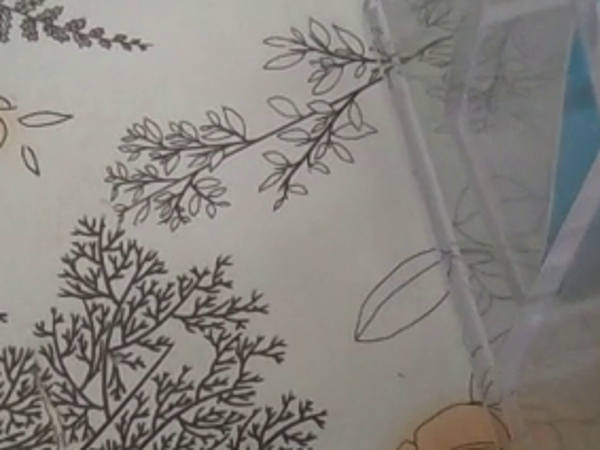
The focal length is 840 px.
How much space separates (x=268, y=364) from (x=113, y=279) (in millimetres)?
26

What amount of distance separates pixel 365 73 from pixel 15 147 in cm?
5.5

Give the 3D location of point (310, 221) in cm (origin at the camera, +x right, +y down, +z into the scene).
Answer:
(0.1, 0.0, 12.6)

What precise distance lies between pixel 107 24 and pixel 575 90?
0.075 m

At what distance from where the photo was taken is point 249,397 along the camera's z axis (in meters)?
0.118

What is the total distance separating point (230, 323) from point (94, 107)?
39 millimetres

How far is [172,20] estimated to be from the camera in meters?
0.132

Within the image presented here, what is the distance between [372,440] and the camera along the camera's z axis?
4.65 inches

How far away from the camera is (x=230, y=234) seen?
12.4 cm

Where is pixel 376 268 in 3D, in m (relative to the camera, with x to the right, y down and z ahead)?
(0.011, 0.007, 0.125)

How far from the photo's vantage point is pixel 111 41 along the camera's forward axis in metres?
0.130

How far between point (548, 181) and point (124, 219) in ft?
0.197

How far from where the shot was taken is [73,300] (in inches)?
4.69

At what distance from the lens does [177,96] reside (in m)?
0.129

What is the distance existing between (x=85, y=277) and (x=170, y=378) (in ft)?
0.064

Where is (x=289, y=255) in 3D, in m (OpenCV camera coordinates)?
(-0.002, 0.005, 0.124)

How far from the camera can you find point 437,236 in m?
0.126

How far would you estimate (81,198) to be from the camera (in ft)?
0.404
